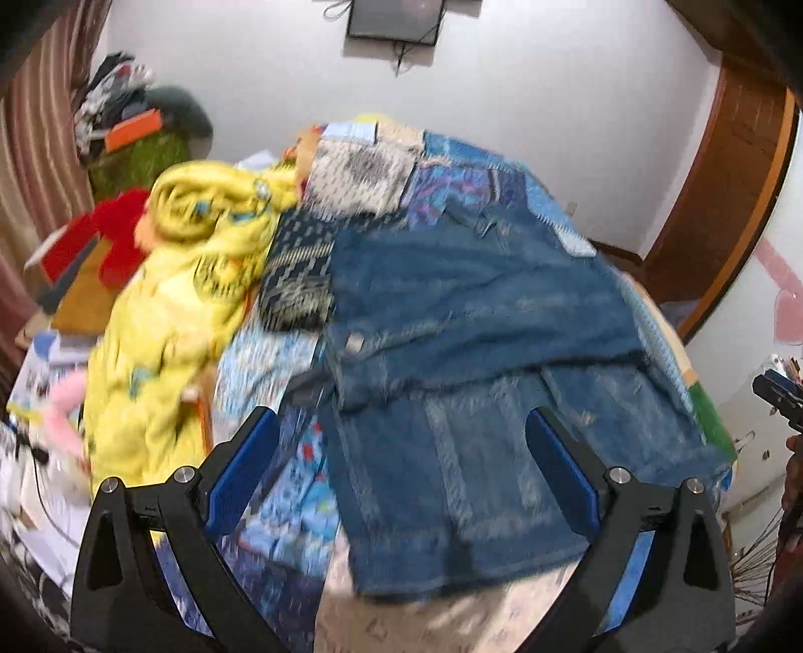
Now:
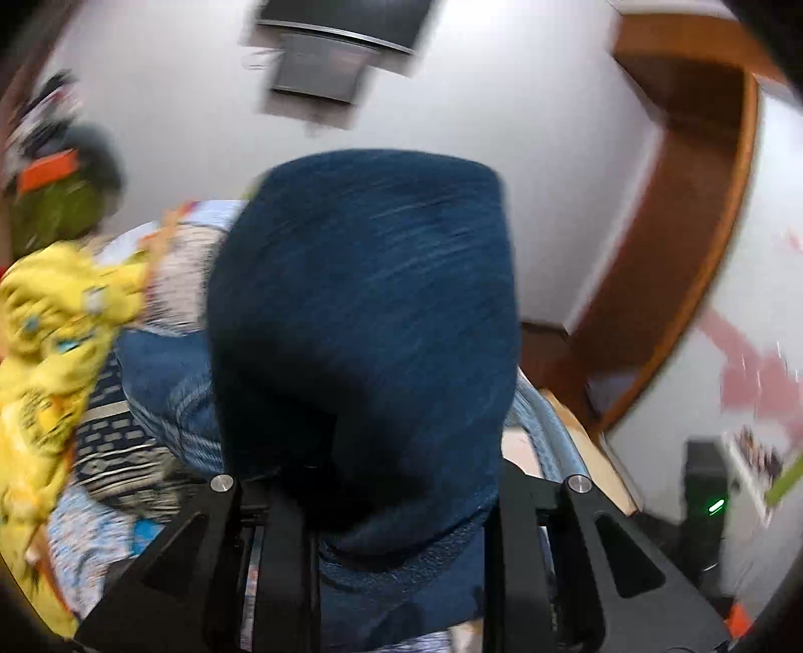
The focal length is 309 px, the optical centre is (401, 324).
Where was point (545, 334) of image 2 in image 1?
[622, 260]
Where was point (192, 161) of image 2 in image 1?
[283, 102]
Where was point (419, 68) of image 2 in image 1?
[487, 11]
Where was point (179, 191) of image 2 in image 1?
[273, 129]
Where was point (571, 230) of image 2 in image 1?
[642, 161]
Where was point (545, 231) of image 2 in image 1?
[618, 160]
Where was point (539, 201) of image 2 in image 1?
[611, 131]
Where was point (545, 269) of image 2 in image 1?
[620, 197]
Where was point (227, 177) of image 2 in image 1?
[319, 113]
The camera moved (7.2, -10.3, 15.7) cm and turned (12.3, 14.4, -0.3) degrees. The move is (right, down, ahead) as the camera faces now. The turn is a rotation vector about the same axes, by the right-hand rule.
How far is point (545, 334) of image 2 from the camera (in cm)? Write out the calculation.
Same point in image 1: (622, 260)
Lens distortion: too large to triangulate
Depth ~ 215.6 cm
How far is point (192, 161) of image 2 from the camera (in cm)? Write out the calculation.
Same point in image 1: (283, 102)
Lens distortion: too large to triangulate
Depth ~ 98.6 cm
